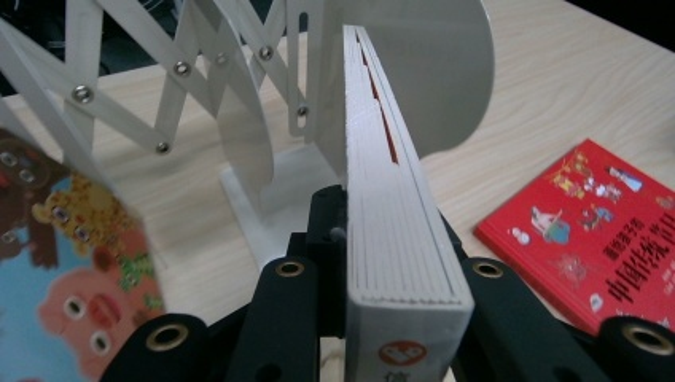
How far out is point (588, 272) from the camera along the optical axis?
0.237m

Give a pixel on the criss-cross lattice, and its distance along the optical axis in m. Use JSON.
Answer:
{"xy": [144, 88], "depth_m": 0.335}

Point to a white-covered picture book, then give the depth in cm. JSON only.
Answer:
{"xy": [403, 231], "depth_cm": 6.6}

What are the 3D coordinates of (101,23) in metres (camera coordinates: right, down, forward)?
(-0.113, -0.081, 0.164)

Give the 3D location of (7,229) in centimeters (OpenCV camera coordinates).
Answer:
(-12.9, 1.5, 13.4)

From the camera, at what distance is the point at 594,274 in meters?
0.236

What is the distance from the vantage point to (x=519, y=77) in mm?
409

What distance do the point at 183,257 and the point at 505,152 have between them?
0.945 feet

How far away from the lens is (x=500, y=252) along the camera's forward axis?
0.247 m

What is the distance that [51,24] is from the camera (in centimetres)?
147.5

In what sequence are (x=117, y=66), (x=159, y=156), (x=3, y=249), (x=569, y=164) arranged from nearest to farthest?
(x=3, y=249), (x=159, y=156), (x=569, y=164), (x=117, y=66)

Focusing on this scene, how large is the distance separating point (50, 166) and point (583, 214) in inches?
14.00

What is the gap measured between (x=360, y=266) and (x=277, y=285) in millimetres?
20

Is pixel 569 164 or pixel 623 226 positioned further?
pixel 569 164

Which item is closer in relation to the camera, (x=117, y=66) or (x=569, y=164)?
(x=569, y=164)

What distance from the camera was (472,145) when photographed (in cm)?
32.4

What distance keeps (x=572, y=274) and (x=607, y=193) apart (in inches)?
3.89

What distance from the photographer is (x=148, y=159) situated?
279 mm

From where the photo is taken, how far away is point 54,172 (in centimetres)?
17.8
